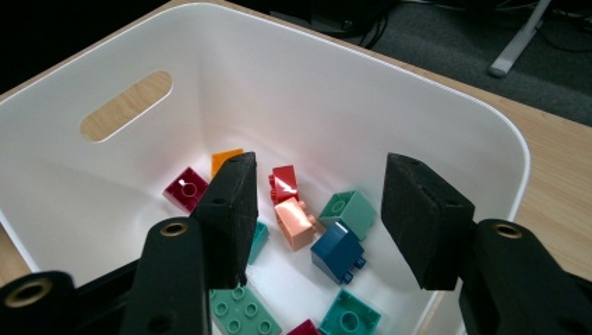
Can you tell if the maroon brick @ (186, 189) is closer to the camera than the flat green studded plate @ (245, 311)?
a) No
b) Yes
a) No
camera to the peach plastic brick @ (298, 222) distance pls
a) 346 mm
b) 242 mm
b) 242 mm
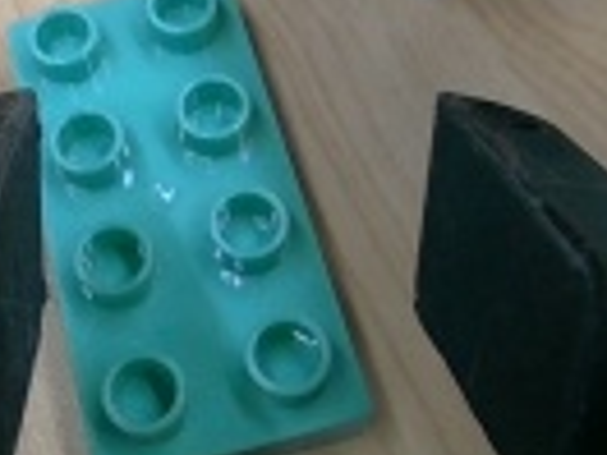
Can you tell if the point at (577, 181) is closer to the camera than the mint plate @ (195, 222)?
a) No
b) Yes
b) Yes
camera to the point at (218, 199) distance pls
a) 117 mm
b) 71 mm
a) 117 mm
